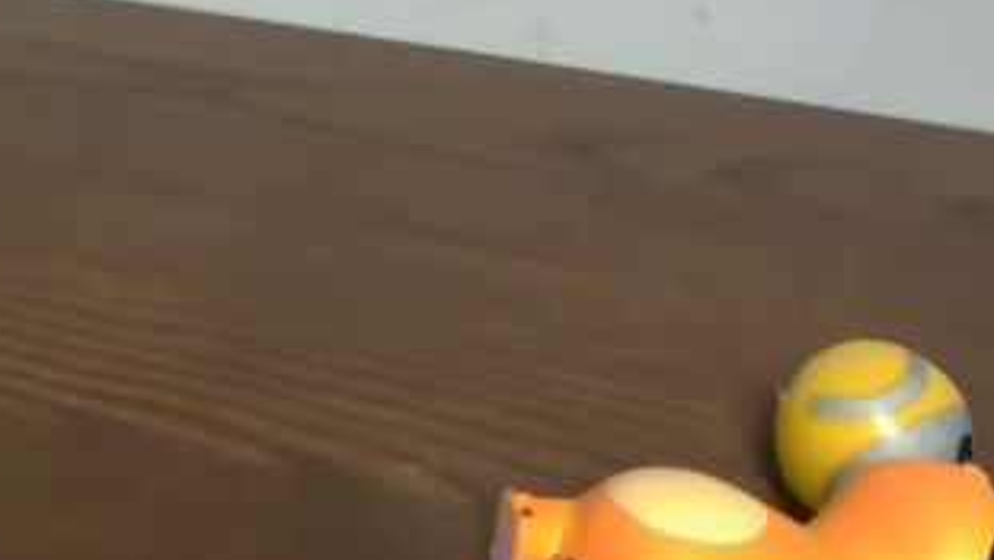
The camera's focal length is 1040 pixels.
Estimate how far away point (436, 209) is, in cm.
47.1
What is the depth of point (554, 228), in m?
0.467
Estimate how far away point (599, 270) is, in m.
0.440
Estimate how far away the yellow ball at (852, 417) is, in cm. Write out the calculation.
Real size ≈ 5.4 cm
Edges: (779, 441), (952, 386)
Size in pixels = sqrt((952 - 779)^2 + (441 - 386)^2) = 182 px
Distance = focal length * real size / size in pixels = 1040 * 5.4 / 182 = 30.9 cm
